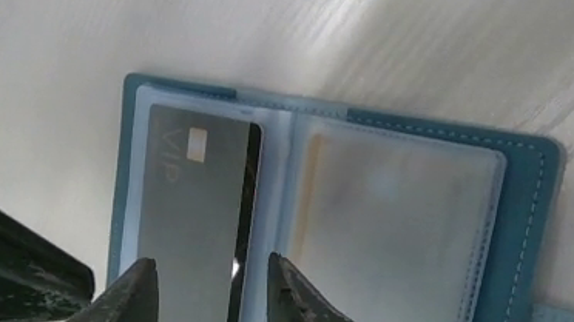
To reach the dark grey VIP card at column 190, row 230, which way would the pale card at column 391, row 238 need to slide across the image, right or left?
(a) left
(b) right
a

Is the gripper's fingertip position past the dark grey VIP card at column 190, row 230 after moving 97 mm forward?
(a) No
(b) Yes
b

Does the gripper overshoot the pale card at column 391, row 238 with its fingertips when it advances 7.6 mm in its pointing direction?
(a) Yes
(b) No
b

